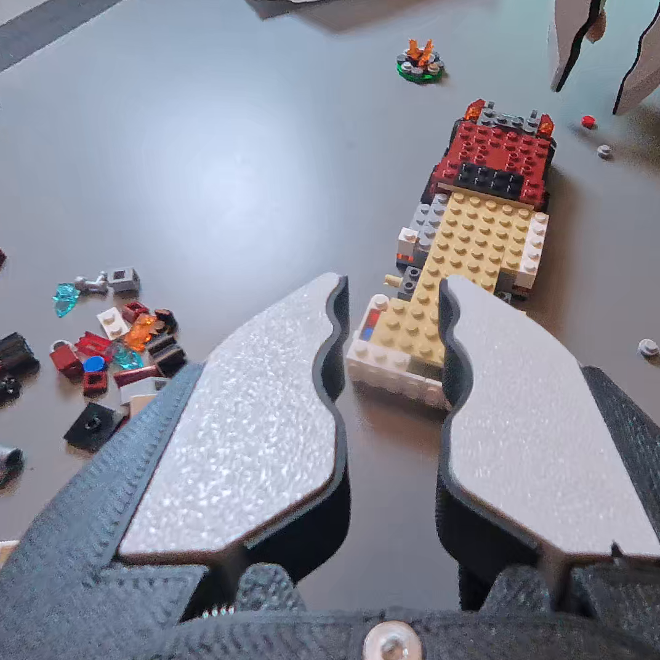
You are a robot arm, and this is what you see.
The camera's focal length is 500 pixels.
Prompt: From this vantage point, how far off is the surface at (412, 513)? [centimetres]
Response: 17.8 cm.

Prompt: Tell me the distance from the viewpoint to the surface at (367, 482). [centimetres]
Response: 18.6 cm.

Prompt: what's the gap in depth from the surface at (248, 441) to the surface at (186, 322)
[centimetres]
Response: 15.0 cm.

Prompt: I'm trying to tell which is farther from the camera, the surface at (306, 355) or the surface at (635, 228).
Response: The surface at (635, 228).

